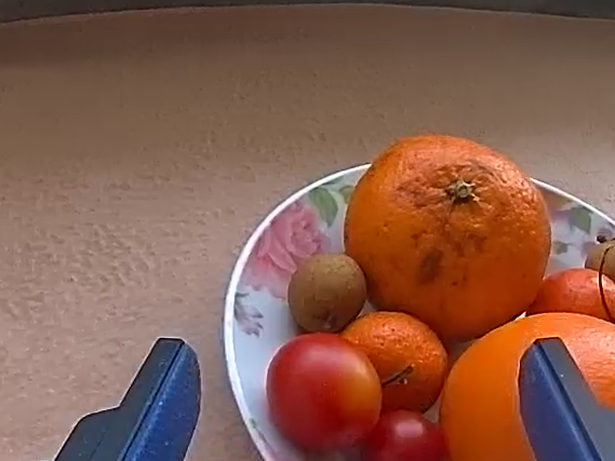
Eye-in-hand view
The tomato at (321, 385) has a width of 3.1 centimetres.
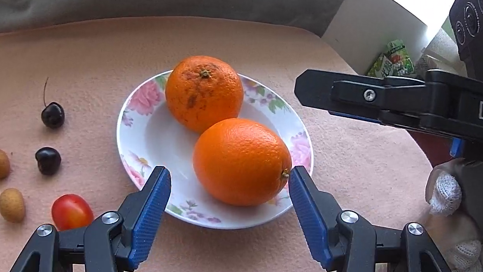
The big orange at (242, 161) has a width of 6.6 centimetres.
